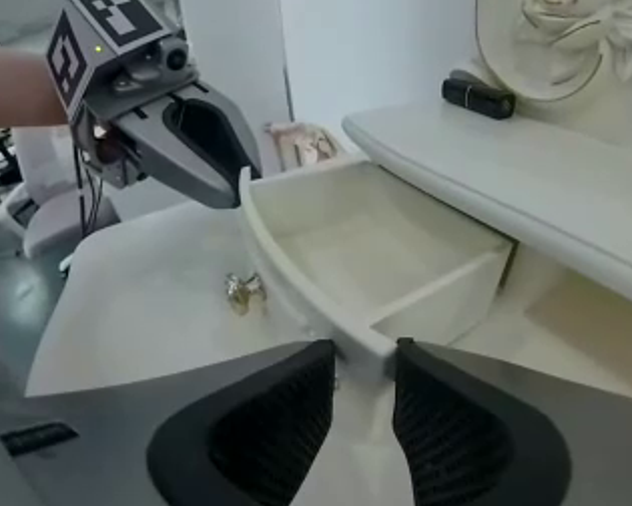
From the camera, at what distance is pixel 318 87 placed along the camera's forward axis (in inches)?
25.15

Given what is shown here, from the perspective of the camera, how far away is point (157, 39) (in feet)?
0.595

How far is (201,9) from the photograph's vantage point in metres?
0.604

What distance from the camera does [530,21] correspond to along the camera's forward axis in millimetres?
135

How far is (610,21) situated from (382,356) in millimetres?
228

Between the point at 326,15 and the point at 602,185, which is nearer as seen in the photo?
the point at 602,185

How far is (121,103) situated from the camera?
181 millimetres

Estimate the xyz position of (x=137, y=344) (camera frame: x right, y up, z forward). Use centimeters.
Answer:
(-13.3, -7.1, 22.0)

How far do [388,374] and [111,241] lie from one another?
0.320m

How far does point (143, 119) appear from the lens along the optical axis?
193mm

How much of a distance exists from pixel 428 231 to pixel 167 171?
18.1 cm

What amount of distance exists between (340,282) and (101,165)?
0.698 feet

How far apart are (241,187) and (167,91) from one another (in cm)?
10.9

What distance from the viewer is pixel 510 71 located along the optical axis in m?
0.179

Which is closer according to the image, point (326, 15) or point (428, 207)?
point (428, 207)

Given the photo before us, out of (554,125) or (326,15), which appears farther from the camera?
(326,15)

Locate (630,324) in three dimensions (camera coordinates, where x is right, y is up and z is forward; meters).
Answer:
(0.191, -0.057, 0.132)

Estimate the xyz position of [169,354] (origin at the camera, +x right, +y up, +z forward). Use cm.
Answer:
(-10.4, -7.4, 21.4)

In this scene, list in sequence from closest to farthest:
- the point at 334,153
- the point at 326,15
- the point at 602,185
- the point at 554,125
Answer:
1. the point at 602,185
2. the point at 554,125
3. the point at 326,15
4. the point at 334,153

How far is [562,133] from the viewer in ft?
0.521

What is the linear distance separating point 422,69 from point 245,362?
1.250 ft

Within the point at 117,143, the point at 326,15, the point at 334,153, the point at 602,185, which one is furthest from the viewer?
the point at 334,153

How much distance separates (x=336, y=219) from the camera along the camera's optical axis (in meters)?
0.215
